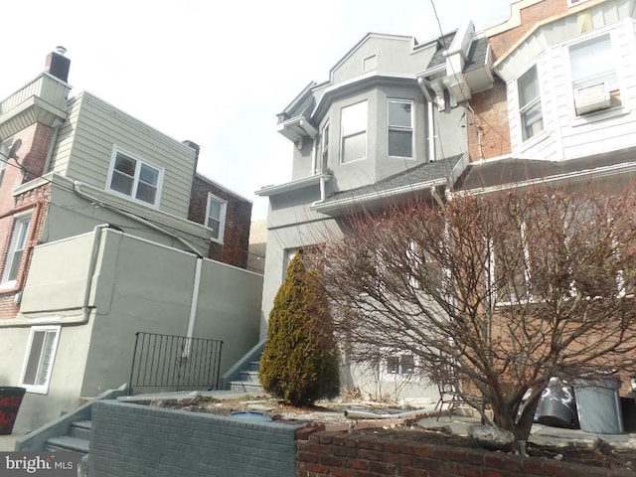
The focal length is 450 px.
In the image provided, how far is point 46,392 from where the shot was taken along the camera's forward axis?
8.98 metres

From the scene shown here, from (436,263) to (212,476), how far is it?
321cm

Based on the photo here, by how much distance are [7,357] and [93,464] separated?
20.1 ft

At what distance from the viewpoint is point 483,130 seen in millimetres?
10688

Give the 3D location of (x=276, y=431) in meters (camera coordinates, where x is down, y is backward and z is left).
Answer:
(1.89, -4.37, 0.40)

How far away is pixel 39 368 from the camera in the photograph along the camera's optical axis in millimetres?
9578

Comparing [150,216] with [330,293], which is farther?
[150,216]

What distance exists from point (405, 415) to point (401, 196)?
4588 millimetres

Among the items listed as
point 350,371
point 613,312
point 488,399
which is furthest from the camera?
point 350,371

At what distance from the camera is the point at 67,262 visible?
983 cm

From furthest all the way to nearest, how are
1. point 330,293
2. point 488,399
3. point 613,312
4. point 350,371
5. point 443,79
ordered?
point 443,79 → point 350,371 → point 330,293 → point 488,399 → point 613,312

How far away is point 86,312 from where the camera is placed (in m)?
8.84

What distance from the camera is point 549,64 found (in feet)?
31.2

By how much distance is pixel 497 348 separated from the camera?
13.3 feet

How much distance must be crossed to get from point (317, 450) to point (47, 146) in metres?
12.9

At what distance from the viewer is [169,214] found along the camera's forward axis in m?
14.5

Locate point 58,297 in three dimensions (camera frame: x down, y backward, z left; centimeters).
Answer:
(128, -964, 560)

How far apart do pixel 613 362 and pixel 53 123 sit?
14.7 meters

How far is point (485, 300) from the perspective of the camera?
4.02 m

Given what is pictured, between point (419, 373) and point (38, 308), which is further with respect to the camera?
point (38, 308)

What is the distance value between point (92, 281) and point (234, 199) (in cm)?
924

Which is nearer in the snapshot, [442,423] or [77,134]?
[442,423]

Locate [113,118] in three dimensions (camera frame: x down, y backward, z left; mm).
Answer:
(-3708, -13844, 6324)
